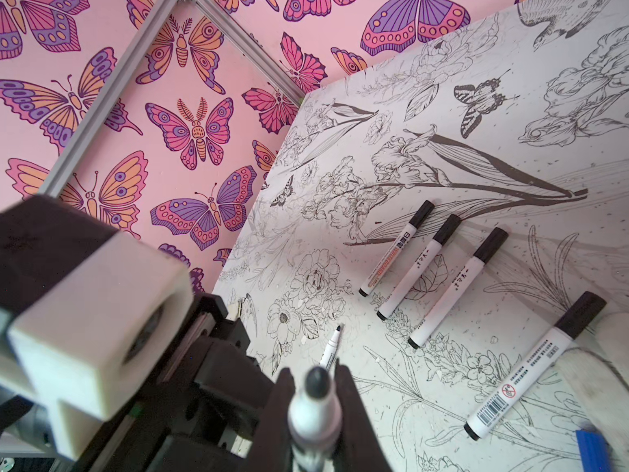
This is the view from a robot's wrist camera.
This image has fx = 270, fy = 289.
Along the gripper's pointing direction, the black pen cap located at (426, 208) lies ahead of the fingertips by 24.7 centimeters.
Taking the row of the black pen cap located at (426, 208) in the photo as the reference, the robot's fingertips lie below it.
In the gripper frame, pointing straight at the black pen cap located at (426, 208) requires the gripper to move down.
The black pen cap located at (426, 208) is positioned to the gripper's right.
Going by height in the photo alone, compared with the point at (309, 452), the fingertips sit higher.
